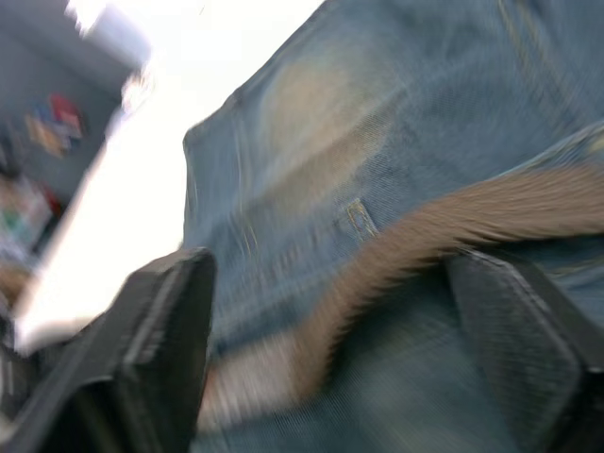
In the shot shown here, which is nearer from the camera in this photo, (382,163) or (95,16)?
(382,163)

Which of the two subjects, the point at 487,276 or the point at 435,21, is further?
the point at 435,21

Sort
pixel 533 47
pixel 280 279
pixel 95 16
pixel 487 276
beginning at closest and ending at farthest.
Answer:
pixel 487 276
pixel 533 47
pixel 280 279
pixel 95 16

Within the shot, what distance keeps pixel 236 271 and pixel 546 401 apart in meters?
0.191

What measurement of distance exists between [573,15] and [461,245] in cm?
12.2

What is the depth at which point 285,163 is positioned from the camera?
0.253 meters

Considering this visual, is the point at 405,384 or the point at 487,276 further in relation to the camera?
the point at 405,384

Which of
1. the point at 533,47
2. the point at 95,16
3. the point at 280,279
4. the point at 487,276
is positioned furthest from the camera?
the point at 95,16

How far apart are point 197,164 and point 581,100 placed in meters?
0.310

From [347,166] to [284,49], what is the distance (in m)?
0.188

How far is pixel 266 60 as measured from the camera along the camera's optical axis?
35.7 cm

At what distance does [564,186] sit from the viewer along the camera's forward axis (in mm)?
100

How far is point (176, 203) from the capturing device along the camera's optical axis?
1.211ft

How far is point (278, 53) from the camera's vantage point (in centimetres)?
34.4

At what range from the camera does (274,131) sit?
28.7cm

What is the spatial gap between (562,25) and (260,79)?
0.835 feet

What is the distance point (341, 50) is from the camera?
0.267 meters

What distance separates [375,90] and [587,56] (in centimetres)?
10.6

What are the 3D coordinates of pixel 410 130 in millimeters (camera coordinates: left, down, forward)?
(-54, -45, 183)

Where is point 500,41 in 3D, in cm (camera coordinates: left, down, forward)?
(-8.8, -7.9, 16.1)

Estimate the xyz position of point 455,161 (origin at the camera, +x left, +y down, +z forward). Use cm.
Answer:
(-6.6, -2.6, 15.7)

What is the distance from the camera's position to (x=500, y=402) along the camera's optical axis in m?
0.074

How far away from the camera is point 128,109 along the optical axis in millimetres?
679
